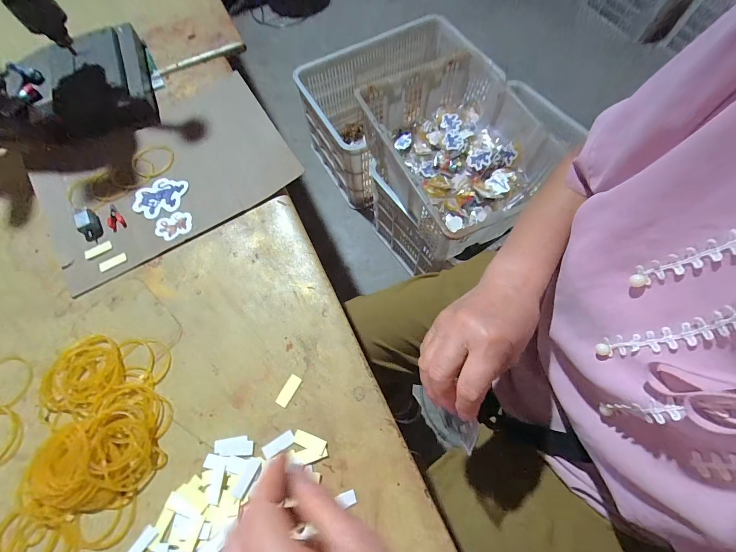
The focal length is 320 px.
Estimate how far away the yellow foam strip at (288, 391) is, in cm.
28.8
